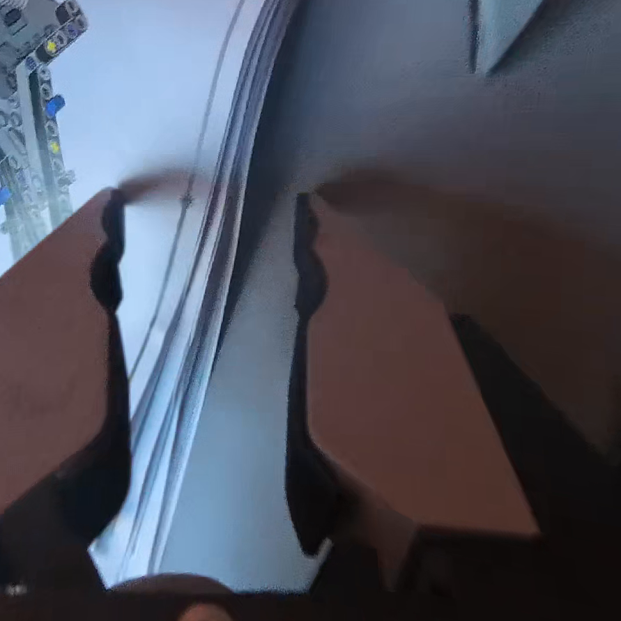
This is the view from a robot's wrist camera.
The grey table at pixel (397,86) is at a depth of 14.9 centimetres.
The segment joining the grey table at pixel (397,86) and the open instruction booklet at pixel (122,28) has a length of 7.4 centimetres.
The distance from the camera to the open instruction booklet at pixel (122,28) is 13.3 centimetres.
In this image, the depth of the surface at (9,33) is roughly 13.9 centimetres.
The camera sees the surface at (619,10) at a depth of 14.0 centimetres.
